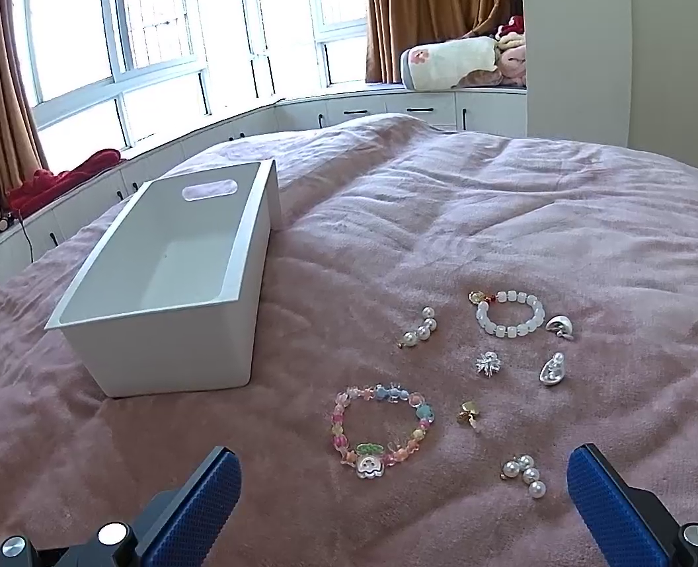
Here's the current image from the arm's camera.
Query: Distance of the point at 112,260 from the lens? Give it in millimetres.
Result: ~382 millimetres
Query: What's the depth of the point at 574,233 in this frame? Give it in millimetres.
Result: ~465 millimetres
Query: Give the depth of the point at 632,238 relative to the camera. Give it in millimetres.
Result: ~430 millimetres
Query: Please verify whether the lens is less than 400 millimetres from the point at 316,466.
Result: yes
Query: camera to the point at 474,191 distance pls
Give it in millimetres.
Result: ~605 millimetres
